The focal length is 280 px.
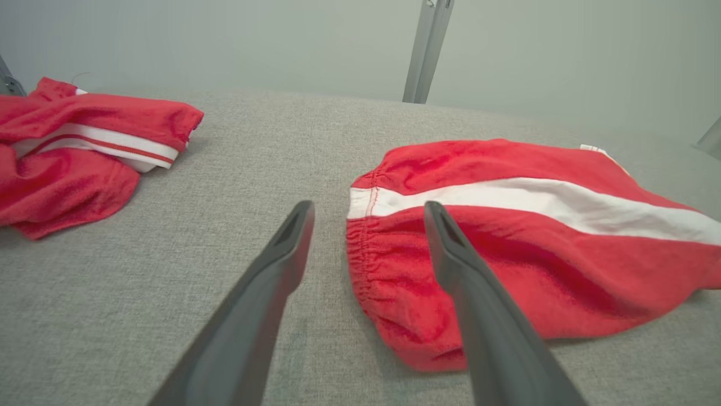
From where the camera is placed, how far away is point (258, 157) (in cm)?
24.6

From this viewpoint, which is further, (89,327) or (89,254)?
(89,254)

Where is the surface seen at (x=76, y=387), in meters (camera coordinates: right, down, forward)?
(-0.130, 0.090, 0.115)

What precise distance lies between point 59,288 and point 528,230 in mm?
257

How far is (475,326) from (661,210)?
178mm

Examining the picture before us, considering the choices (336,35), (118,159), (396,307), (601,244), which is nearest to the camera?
(396,307)

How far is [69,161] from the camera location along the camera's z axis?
0.604ft

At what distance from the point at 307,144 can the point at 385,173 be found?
0.125 metres

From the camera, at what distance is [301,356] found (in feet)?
0.449

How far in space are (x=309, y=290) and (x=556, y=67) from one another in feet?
2.716

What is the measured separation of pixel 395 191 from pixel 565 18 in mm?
742

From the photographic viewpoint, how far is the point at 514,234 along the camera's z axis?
0.140 meters

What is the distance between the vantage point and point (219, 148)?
25.1 centimetres

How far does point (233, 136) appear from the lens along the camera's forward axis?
0.270 m

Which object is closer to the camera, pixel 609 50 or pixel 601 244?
pixel 601 244

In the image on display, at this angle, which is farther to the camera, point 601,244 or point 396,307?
point 601,244

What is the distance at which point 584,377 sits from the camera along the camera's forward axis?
144 millimetres

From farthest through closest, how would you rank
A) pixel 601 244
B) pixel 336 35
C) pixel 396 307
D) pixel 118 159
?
1. pixel 336 35
2. pixel 118 159
3. pixel 601 244
4. pixel 396 307

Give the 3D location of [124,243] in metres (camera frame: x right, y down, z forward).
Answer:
(-0.149, 0.032, 0.168)

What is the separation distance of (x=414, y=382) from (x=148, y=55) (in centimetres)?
80.0

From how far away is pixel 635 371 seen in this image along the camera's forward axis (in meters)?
0.148

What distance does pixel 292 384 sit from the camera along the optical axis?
5.06 inches

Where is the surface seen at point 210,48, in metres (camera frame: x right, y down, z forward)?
(-0.334, -0.321, 0.603)
